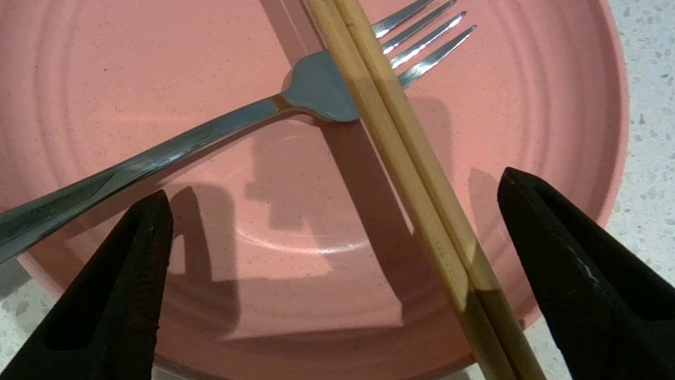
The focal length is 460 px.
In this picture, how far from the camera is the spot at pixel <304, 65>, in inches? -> 6.1 in or so.
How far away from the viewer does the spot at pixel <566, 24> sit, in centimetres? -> Around 17.0 cm.
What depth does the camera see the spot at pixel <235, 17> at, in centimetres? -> It's about 15.8 cm away.
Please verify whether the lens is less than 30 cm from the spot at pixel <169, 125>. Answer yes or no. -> Yes
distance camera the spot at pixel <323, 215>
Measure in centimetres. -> 14.1 cm or so.
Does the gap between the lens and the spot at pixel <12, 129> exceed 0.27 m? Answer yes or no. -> No
